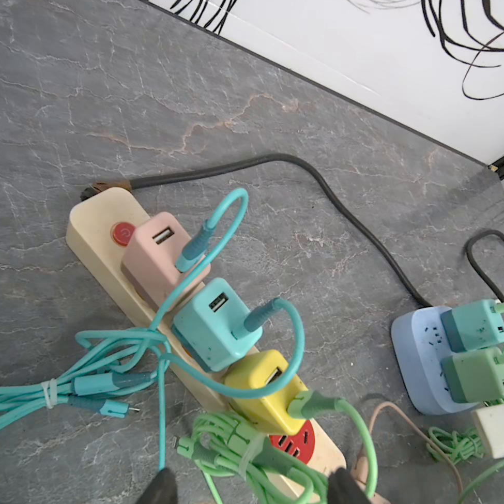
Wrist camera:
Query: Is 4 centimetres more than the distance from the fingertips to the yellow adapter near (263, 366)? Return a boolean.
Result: false
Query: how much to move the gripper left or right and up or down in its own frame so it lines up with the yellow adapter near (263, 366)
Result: right by 0.5 centimetres, down by 3.3 centimetres
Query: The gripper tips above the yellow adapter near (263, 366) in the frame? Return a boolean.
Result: false
